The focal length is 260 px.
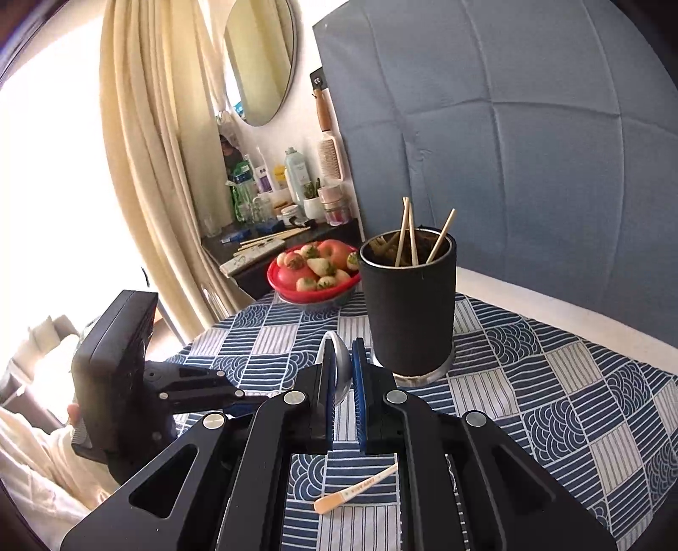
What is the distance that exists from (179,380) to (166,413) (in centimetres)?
3.2

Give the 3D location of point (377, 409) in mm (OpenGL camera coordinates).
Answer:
(13, -41, -77)

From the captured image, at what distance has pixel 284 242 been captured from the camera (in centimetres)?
61.0

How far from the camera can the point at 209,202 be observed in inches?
38.15

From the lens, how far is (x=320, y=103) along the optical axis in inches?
20.75

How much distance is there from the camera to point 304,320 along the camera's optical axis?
46.0 cm

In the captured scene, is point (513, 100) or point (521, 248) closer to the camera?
point (513, 100)

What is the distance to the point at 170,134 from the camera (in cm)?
71.8

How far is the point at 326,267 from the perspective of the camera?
0.431m

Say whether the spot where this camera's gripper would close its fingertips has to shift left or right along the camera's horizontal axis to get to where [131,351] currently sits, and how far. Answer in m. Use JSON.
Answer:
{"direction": "left", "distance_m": 0.112}

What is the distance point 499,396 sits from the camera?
241 mm

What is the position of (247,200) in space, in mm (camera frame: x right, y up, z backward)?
(-354, 315, -936)

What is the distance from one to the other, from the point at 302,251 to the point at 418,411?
403 millimetres

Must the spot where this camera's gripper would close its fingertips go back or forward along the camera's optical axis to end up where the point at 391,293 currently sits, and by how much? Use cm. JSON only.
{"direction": "forward", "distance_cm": 11.4}

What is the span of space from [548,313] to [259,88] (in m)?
1.006

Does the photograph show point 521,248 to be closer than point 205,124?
Yes

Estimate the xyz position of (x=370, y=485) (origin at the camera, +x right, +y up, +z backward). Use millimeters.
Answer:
(30, -192, -189)

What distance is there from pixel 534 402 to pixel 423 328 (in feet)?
0.567

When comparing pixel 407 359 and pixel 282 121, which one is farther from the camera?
pixel 282 121

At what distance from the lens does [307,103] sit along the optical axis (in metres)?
0.580

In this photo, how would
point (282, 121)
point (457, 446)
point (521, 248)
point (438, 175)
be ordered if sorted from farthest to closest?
point (282, 121) > point (438, 175) > point (521, 248) > point (457, 446)

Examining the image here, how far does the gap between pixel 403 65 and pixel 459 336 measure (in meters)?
0.469

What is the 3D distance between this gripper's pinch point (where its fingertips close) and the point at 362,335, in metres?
0.271

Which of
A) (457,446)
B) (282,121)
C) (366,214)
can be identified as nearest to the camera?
(457,446)

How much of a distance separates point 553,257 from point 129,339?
0.497 meters

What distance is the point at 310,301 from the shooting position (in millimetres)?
422

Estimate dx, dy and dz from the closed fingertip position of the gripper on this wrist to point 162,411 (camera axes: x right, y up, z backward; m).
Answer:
(-0.127, -0.056, -0.008)
